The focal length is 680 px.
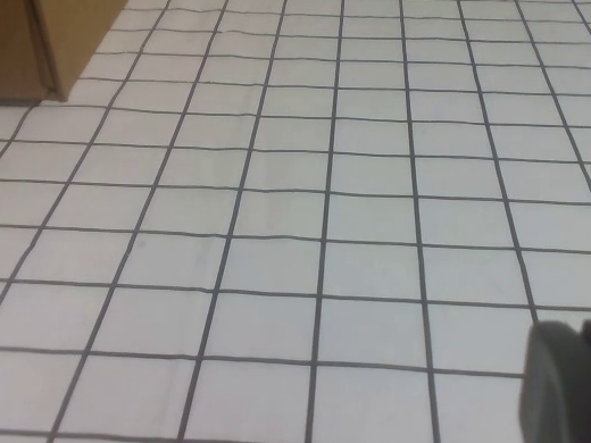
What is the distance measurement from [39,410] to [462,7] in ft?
1.472

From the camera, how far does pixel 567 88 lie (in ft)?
1.501

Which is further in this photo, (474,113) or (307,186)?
(474,113)

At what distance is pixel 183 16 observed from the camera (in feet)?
1.814

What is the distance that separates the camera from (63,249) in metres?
0.340

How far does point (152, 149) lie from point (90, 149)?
3.6 centimetres

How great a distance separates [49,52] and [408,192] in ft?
0.774

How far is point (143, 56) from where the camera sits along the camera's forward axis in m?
0.500

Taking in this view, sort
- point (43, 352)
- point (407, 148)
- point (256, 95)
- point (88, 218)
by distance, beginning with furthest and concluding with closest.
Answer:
1. point (256, 95)
2. point (407, 148)
3. point (88, 218)
4. point (43, 352)

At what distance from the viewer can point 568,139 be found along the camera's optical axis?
40.9cm

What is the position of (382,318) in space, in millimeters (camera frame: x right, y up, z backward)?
(38, -43, -300)

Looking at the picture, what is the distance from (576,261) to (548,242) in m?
0.017

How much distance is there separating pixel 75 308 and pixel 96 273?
0.023 metres

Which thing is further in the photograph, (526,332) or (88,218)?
(88,218)

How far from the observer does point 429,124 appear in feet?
1.392

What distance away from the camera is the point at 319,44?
1.677 feet

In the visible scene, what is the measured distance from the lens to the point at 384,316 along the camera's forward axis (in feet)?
0.988

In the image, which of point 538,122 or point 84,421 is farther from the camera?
point 538,122

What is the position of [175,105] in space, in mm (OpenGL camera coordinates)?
(-77, 75, -447)

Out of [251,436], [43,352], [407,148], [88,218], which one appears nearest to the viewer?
[251,436]

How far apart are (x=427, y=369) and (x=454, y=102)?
0.724 feet

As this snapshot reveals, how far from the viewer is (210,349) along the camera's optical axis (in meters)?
0.288

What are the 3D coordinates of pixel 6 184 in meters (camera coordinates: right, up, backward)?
(-0.158, 0.020, -0.382)
